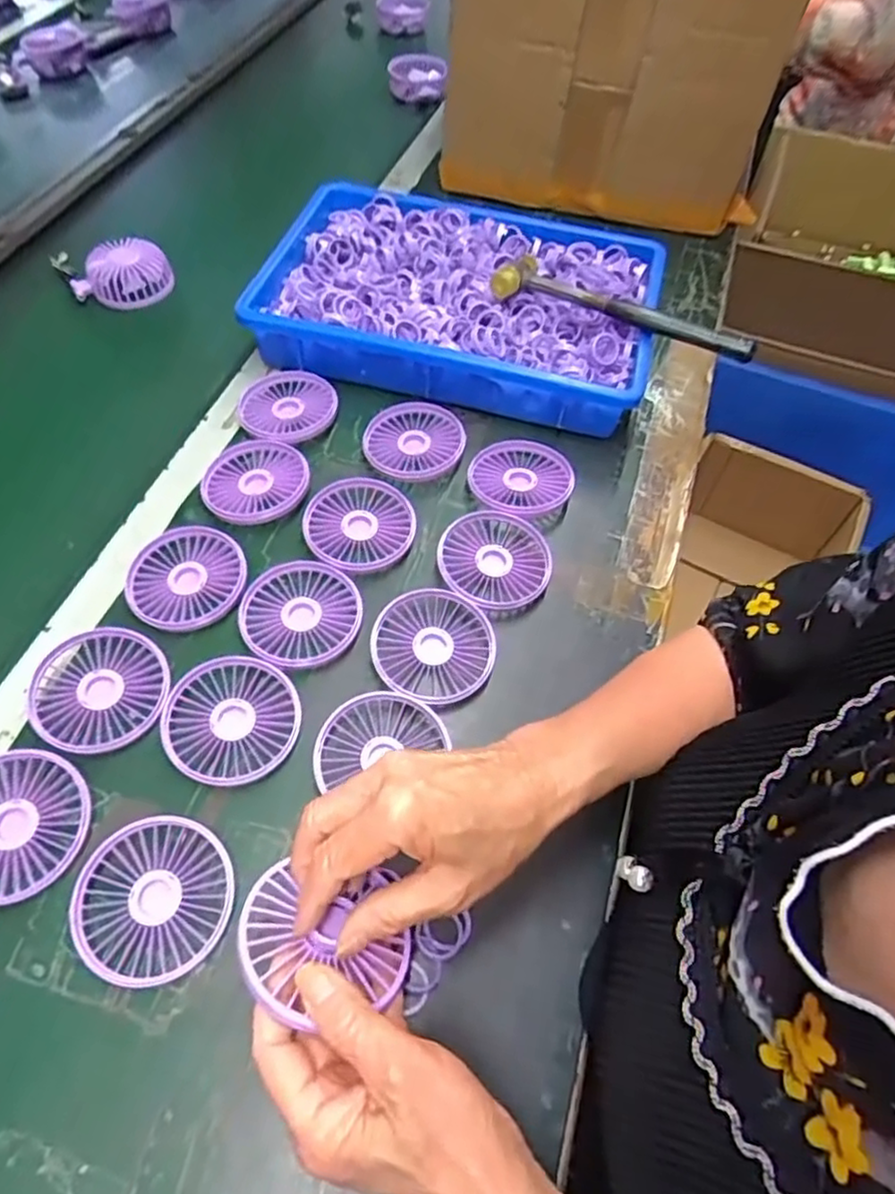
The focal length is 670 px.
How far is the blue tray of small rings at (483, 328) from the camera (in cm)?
67.0
